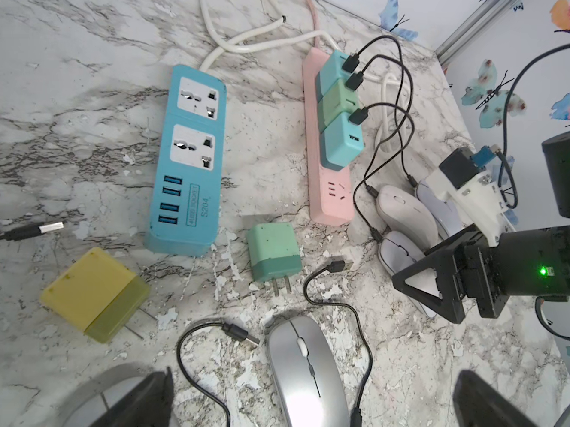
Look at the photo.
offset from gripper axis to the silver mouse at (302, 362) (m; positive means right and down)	-0.005, 0.121
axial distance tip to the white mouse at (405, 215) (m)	0.274
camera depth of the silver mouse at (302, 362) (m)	0.240
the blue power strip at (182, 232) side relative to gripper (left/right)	left
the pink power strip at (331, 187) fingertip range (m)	0.239
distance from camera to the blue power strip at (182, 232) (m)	0.214
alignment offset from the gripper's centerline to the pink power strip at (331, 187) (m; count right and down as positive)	0.026, 0.027
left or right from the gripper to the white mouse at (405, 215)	right
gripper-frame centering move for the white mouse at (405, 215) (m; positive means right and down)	0.127, 0.077
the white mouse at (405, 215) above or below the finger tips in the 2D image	above
